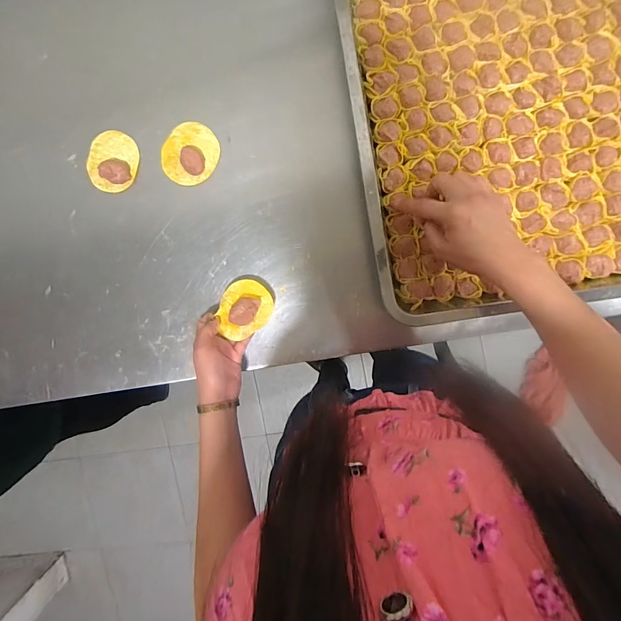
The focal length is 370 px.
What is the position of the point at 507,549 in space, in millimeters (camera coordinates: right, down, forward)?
(91, 111, 186)

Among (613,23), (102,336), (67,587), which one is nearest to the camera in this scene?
(613,23)

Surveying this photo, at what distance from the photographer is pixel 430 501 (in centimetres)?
21.8

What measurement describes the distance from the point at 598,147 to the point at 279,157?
1.211ft

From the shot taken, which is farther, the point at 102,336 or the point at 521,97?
the point at 102,336

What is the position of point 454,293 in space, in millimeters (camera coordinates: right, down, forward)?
(175, -22, 472)

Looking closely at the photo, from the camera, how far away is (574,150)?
0.440 m

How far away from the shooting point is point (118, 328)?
53.5 centimetres

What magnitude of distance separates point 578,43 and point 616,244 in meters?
0.227

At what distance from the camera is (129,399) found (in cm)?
112.8

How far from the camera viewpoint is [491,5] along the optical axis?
1.392 feet

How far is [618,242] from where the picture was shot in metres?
0.451

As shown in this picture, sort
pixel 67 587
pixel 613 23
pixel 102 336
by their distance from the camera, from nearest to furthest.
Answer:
pixel 613 23 → pixel 102 336 → pixel 67 587

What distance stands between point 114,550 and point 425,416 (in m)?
1.789

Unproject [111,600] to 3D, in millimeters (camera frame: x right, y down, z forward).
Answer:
(-821, 1185, 1484)

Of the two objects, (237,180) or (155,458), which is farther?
(155,458)

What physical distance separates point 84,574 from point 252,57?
1.954 m

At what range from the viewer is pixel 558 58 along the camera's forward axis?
42.6cm

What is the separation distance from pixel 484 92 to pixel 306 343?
0.375 m

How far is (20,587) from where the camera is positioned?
1.303 m

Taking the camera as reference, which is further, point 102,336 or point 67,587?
point 67,587

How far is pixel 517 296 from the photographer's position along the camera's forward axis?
0.375 metres

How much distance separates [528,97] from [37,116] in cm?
64.6
